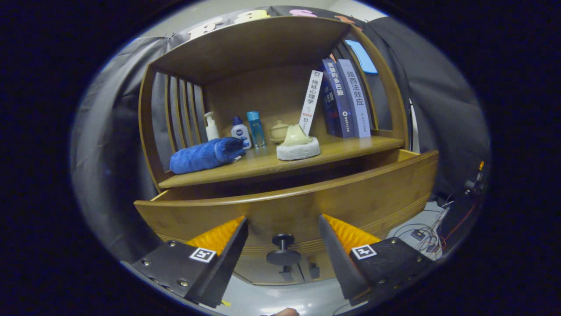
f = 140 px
### Distance from camera: which is greater, the towel located at column 206, row 155 or the spot at column 363, row 189?
The towel located at column 206, row 155 is more distant.

### How far apart are the spot at column 296, row 255 and the drawer located at column 307, row 201 in real space, point to point?
It comes to 65mm.

### Is it the spot at column 321, row 248 or the countertop located at column 351, row 151 that's closer to the camera?
The nearer one is the spot at column 321, row 248.

### What's the depth to the drawer located at column 307, row 201?
It's 138mm away.

### How far is the spot at column 168, row 187 beyond the spot at column 207, row 216 as seen from the camera?
Roughly 88mm farther from the camera.

### How much more depth does the spot at column 307, row 143 have than the spot at column 296, row 255?
Estimated 108mm.

